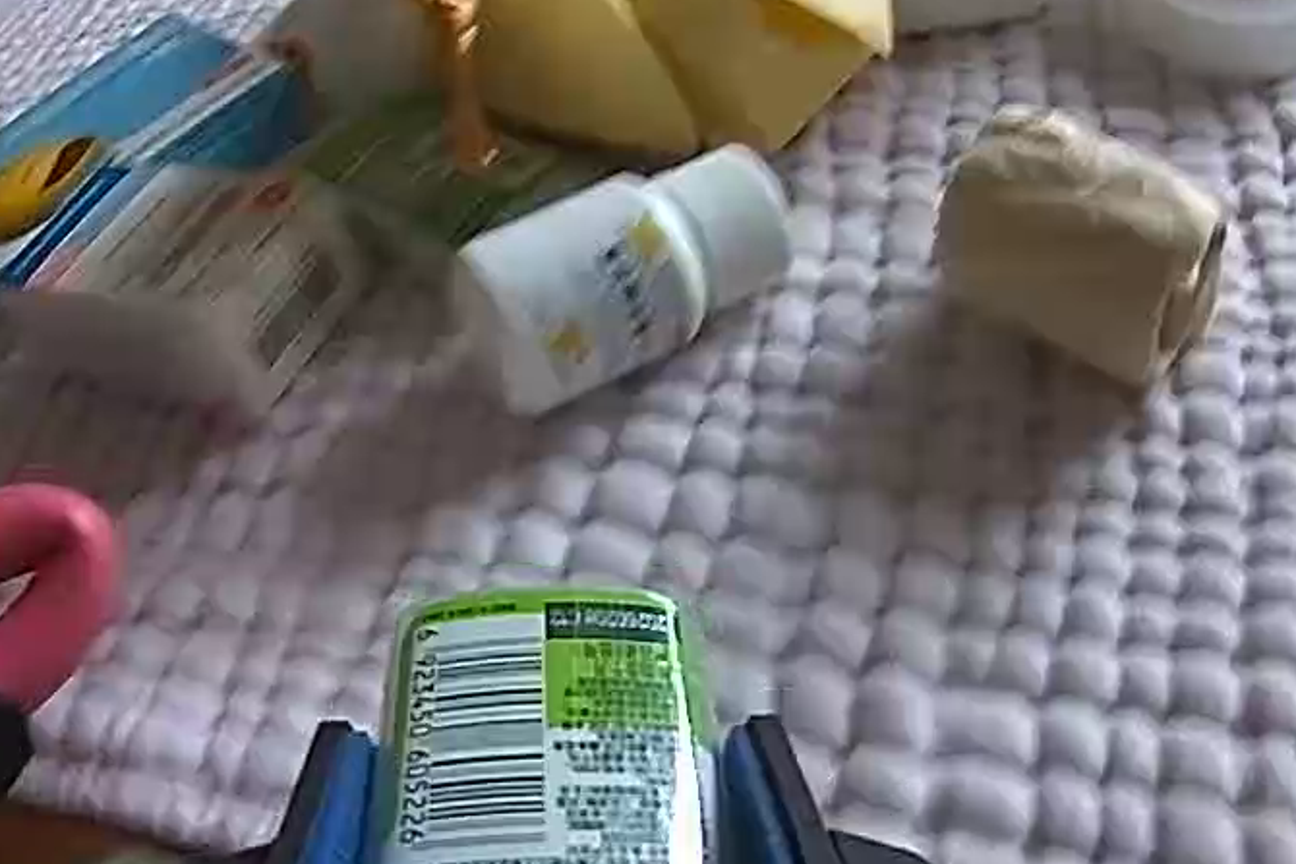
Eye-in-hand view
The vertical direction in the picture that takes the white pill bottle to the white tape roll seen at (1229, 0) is up.
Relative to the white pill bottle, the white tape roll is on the right in the image.
